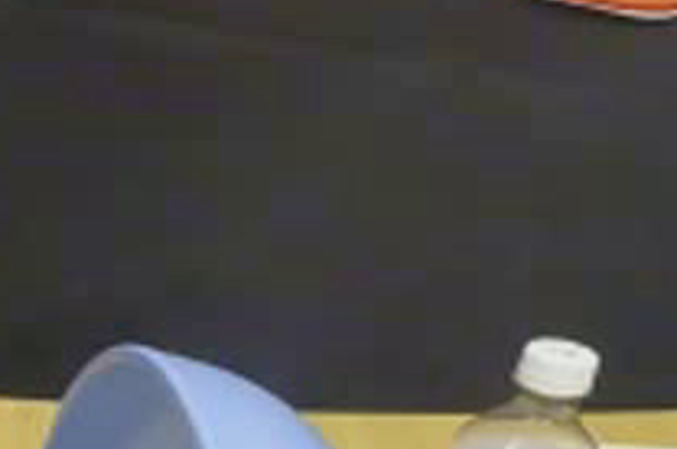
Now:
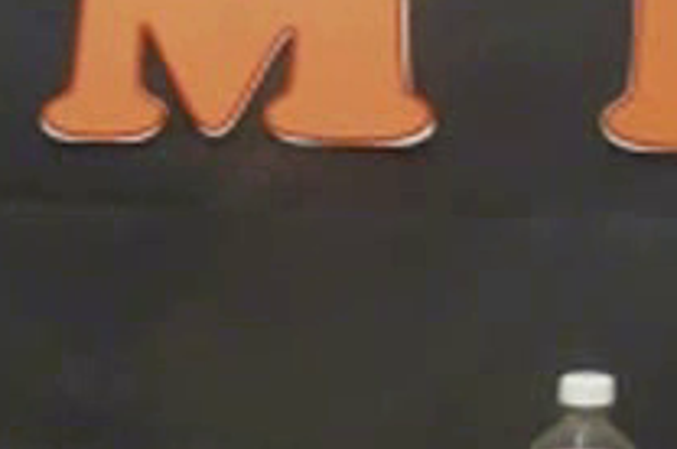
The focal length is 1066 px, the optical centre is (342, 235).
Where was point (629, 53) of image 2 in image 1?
out of view
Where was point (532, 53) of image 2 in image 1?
out of view
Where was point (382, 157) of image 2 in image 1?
out of view
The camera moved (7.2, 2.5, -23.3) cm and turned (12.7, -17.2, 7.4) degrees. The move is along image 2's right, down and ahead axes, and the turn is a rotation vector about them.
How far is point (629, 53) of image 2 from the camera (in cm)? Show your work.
Same point in image 1: out of view, so can't triangulate
Depth ~ 87.2 cm
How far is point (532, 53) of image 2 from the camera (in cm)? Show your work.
Same point in image 1: out of view, so can't triangulate
Depth ~ 87.4 cm
